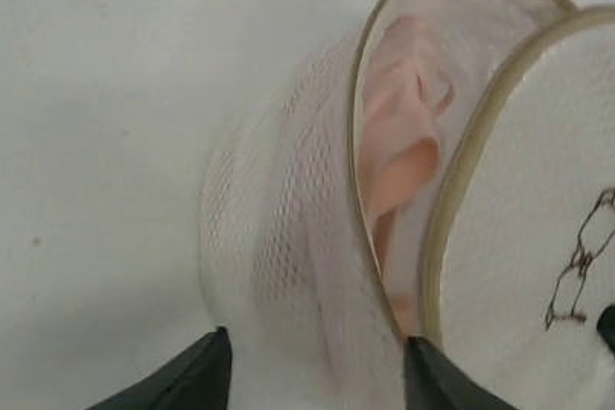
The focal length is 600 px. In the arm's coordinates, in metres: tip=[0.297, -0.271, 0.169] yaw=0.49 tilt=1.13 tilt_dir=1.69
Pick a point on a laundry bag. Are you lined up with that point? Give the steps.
Laundry bag: at (455, 176)
Spot straight below the gripper: (120, 345)
Gap right in the picture ≈ 0.034 m
Gap up in the picture ≈ 0.047 m
Picture right, in the arm's axes = (cos(yaw), sin(yaw)) = (cos(0.49), sin(0.49)) = (0.882, 0.471)
Picture up, in the arm's axes = (-sin(yaw), cos(yaw)) = (-0.471, 0.882)
Move = gap right × picture right + gap up × picture up = 0.034 × (0.882, 0.471) + 0.047 × (-0.471, 0.882) = (0.008, 0.057) m
Goal = tip + move = (0.297, -0.271) + (0.008, 0.057) = (0.305, -0.214) m
Length of the move = √(0.008² + 0.057²) = 0.058 m
Lined up (within 0.02 m)? 0.058 ≥ 0.02, so no
